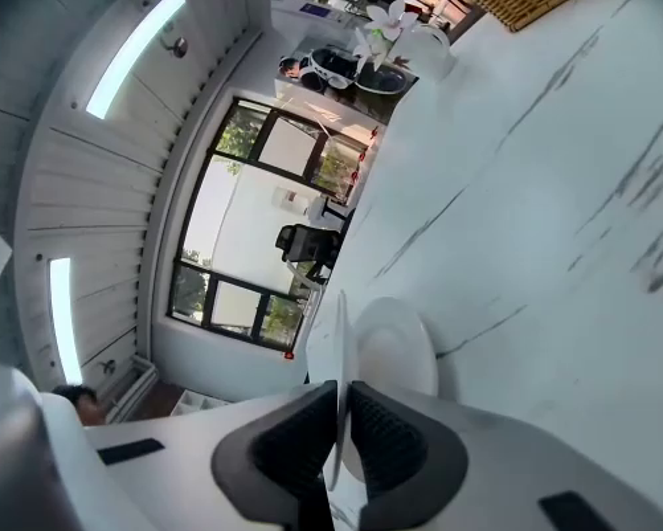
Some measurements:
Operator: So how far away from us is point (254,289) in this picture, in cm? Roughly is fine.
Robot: 304 cm
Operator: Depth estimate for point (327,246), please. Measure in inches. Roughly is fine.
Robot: 87 in
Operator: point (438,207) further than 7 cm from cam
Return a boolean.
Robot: true
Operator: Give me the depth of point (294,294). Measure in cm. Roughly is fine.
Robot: 316 cm
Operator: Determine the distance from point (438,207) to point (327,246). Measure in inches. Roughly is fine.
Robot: 81 in
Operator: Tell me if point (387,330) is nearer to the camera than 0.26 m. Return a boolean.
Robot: true
